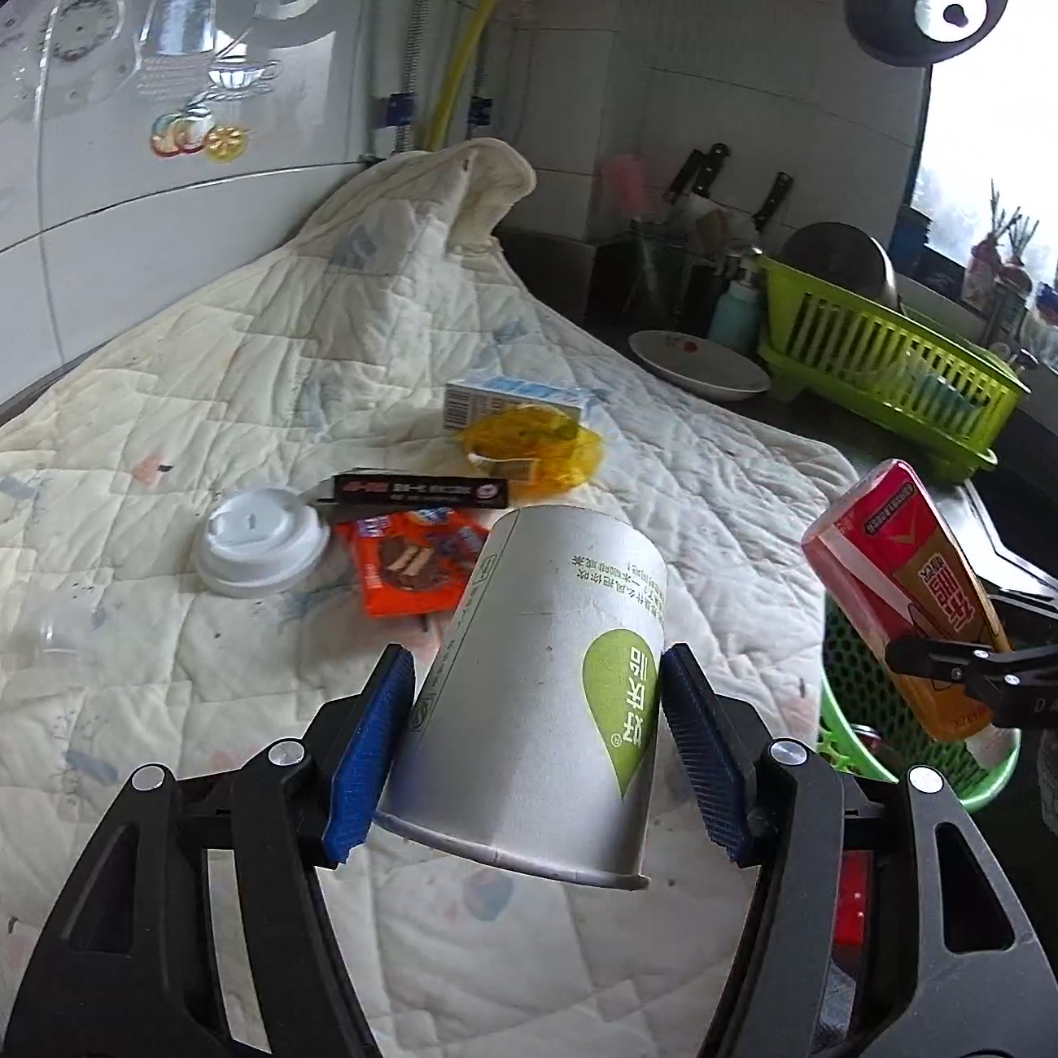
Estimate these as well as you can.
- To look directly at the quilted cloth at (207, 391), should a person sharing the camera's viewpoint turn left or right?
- left
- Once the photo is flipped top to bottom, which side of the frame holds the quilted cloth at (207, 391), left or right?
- left
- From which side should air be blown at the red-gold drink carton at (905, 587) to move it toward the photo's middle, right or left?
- right
